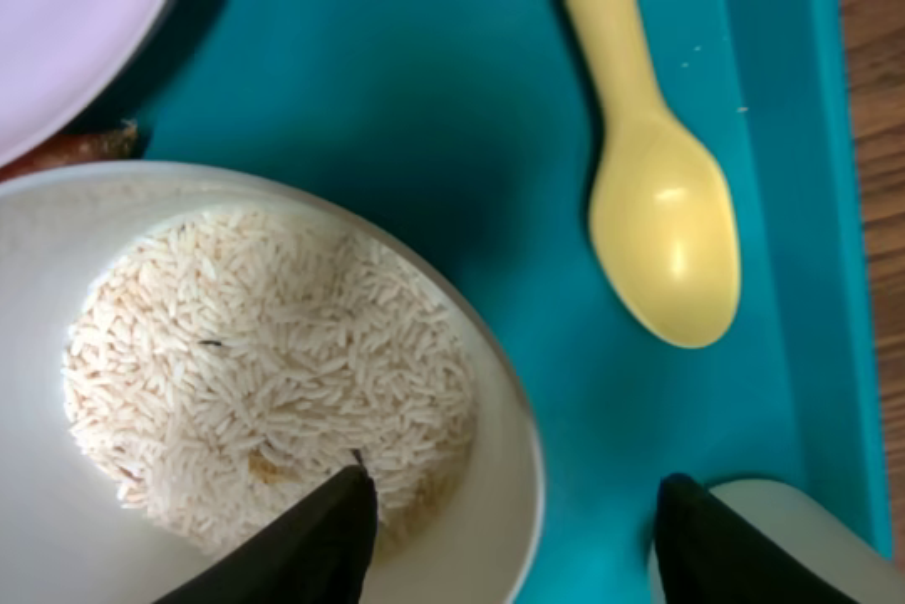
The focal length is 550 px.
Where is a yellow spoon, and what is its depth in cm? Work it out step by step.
Position in the image: (661, 218)
Edge pixels: (595, 178), (718, 165)
Size in pixels = √((718 − 595)² + (178 − 165)²) = 124 px
Actual size ≈ 2.8 cm
Depth = focal length × actual size / size in pixels = 550 × 2.8 / 124 = 12.4 cm
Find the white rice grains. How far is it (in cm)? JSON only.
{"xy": [267, 386], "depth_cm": 12.3}
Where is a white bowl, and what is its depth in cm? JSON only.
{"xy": [20, 235], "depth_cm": 9.3}
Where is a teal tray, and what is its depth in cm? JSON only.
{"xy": [399, 101], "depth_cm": 12.0}
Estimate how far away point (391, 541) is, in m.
0.135
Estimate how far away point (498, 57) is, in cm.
11.9
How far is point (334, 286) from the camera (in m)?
0.122
